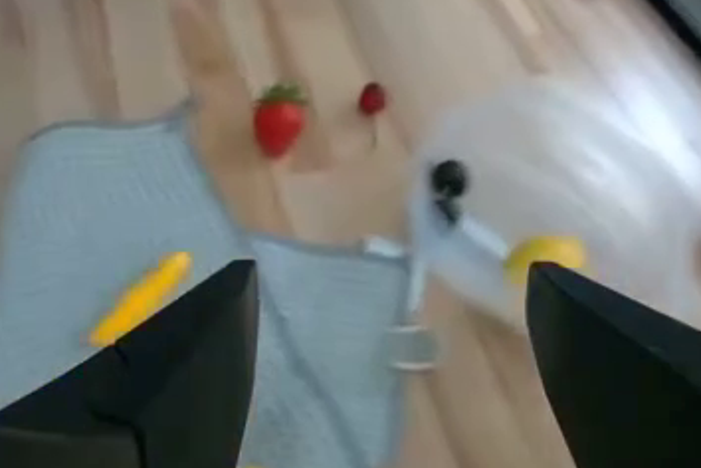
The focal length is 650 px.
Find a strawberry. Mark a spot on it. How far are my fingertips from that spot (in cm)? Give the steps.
Where the fingertips would meet: at (412, 289), depth ≈ 10.9 cm
Strawberry: at (280, 108), depth ≈ 40.6 cm
Ahead = object depth - fingertip depth = 40.6 - 10.9 = 29.7 cm
Right of the fingertips ≈ -5.4 cm
Down from the fingertips ≈ -6.3 cm
Total distance = √(ahead² + right² + down²) = √(29.7² + (-5.4)² + (-6.3)²) = 30.8 cm
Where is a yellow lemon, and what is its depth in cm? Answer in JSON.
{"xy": [561, 246], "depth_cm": 36.9}
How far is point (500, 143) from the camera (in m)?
0.47
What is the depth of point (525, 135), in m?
0.49
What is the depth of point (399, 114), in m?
0.47
